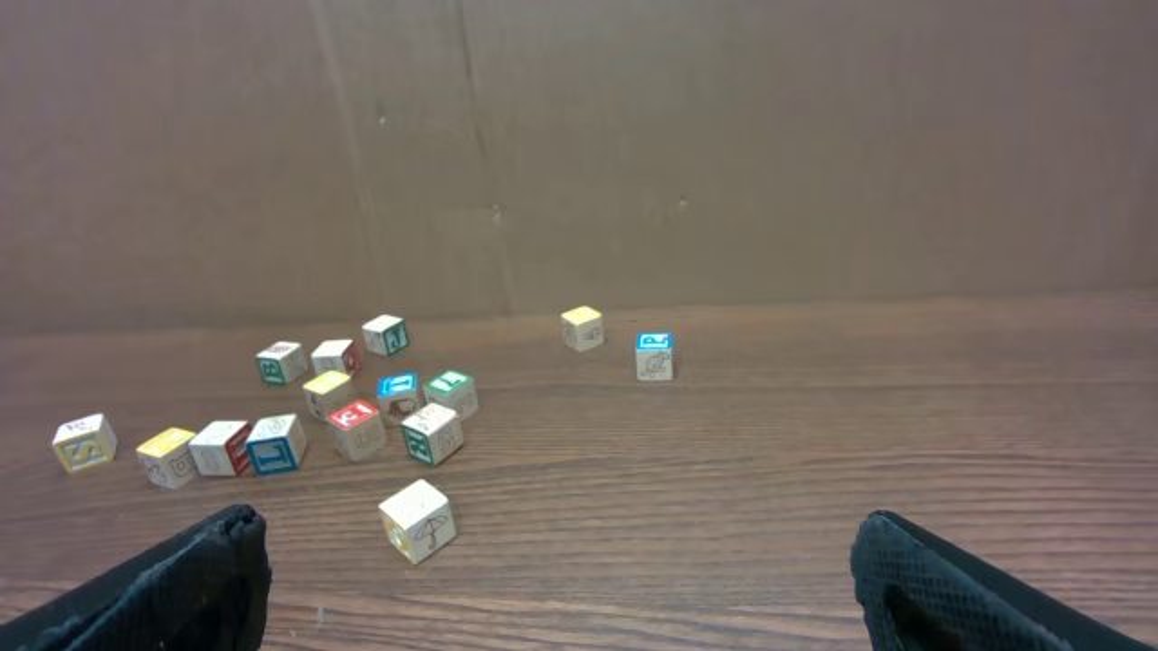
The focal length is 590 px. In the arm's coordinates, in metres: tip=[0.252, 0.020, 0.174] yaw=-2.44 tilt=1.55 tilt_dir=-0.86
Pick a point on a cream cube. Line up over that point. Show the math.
Cream cube: pixel (332, 389)
Spot straight below the gripper: below the image
Offset right in the image ≈ -0.218 m
Offset up in the image ≈ 0.336 m
Image right, in the arm's axes = (cos(yaw), sin(yaw)) = (cos(-2.44), sin(-2.44)) = (-0.764, -0.645)
Image up, in the arm's axes = (-sin(yaw), cos(yaw)) = (0.645, -0.764)
Move = offset right * image right + offset up * image up = -0.218 * (-0.764, -0.645) + 0.336 * (0.645, -0.764) = (0.383, -0.116) m
Goal = tip + move = (0.252, 0.020) + (0.383, -0.116) = (0.635, -0.096) m
Length of the move = sqrt(0.383^2 + (-0.116)^2) = 0.400 m
Lined up to begin with (within 0.02 m)? 0.400 >= 0.02, so no
